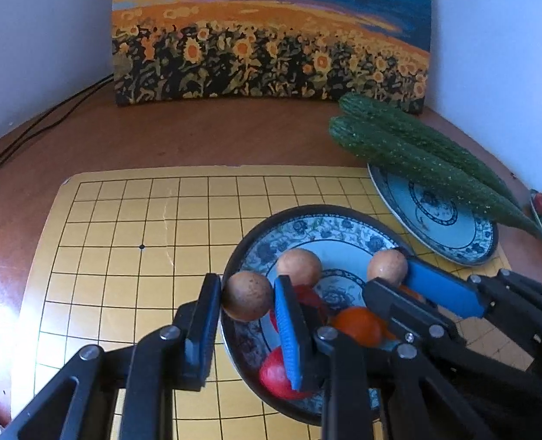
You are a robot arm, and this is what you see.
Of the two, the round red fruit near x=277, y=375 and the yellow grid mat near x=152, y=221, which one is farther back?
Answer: yellow grid mat
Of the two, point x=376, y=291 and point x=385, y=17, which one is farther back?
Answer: point x=385, y=17
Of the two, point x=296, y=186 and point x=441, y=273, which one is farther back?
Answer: point x=296, y=186
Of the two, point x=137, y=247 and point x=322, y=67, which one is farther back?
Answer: point x=322, y=67
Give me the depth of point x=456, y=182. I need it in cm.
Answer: 20.1
